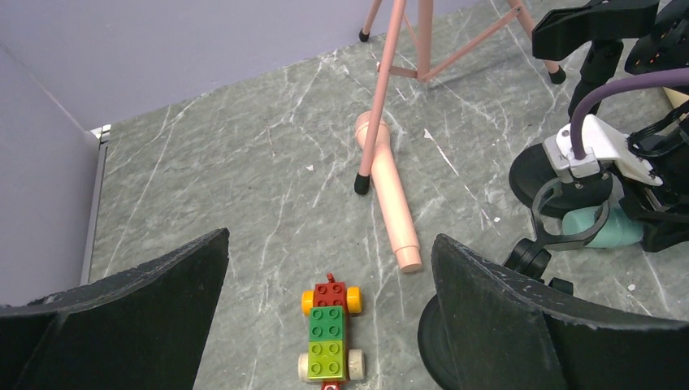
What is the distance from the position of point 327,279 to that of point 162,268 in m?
0.294

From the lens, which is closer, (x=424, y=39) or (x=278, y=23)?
(x=424, y=39)

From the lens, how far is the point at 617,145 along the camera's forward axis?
29.4 centimetres

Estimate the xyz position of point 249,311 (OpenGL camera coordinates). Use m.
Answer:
(-0.107, -0.131, -0.401)

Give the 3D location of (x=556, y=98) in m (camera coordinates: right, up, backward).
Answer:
(0.314, 0.146, -0.514)

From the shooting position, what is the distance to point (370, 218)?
0.446 m

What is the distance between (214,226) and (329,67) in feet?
1.178

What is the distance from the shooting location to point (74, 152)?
1.952ft

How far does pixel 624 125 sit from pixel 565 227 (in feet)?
0.678

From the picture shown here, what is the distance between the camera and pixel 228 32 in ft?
1.969

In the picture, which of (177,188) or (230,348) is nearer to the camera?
(230,348)

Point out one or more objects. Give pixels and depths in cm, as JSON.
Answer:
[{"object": "pink microphone", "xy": [390, 192], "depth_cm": 42.7}, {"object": "multicoloured block toy", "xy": [329, 337], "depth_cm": 32.4}]

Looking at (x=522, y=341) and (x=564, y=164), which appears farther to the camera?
(x=564, y=164)

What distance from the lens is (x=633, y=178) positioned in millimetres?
297

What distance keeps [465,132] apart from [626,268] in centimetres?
25.0

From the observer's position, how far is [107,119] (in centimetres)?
65.1

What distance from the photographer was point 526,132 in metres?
0.487

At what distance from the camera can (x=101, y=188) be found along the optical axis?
21.85 inches
